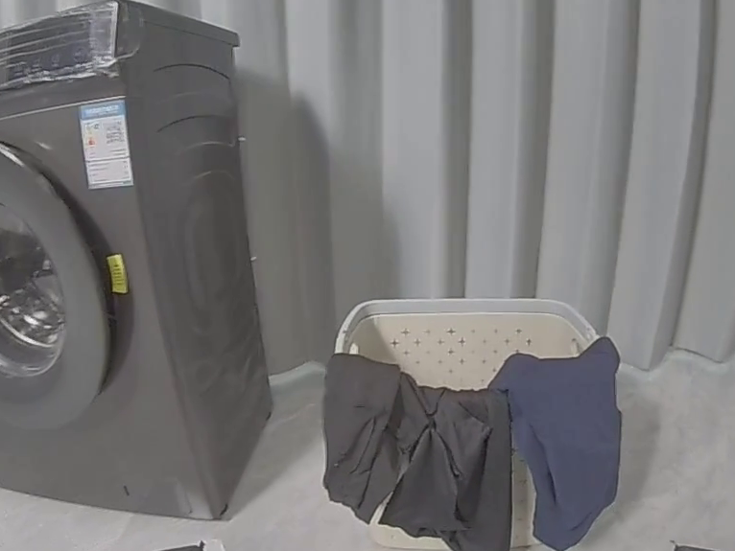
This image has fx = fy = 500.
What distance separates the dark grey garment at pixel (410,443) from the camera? 24.9 inches
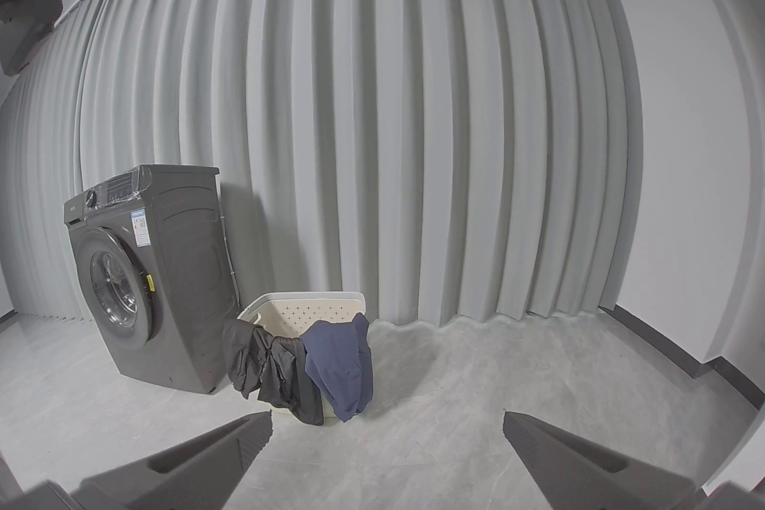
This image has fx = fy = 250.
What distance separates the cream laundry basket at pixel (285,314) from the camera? 34.2 inches
